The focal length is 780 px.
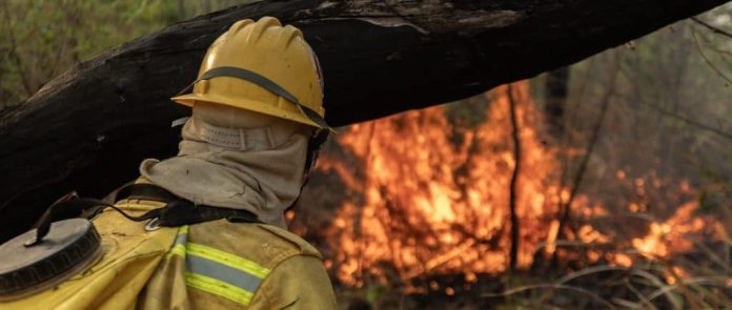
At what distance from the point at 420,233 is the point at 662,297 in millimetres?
2362

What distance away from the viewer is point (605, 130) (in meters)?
12.4

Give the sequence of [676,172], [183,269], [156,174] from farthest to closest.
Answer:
[676,172] → [156,174] → [183,269]

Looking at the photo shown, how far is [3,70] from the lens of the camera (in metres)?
6.25

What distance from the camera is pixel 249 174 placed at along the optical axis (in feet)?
8.02

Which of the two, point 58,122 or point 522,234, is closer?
point 58,122

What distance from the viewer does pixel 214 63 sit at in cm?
260

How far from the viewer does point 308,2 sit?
3.70 m

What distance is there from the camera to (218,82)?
250 centimetres

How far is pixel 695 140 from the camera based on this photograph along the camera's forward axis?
45.2ft

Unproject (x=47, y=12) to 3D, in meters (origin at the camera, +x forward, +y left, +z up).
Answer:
(6.80, 2.78, 1.25)

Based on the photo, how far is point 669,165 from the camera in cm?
1267

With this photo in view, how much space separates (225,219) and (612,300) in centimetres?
533

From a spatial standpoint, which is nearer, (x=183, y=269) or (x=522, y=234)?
(x=183, y=269)

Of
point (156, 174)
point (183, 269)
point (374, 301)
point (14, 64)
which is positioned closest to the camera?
point (183, 269)

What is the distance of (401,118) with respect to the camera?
26.0ft

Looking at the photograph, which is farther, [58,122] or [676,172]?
[676,172]

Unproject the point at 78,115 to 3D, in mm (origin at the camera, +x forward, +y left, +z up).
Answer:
(3703, 1372, 191)

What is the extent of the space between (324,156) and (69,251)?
29.8ft

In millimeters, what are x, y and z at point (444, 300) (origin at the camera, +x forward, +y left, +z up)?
(7531, -760, -1408)

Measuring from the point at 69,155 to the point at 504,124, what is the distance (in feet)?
17.7

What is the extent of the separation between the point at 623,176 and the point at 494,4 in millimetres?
7569

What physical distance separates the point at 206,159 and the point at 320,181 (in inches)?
337
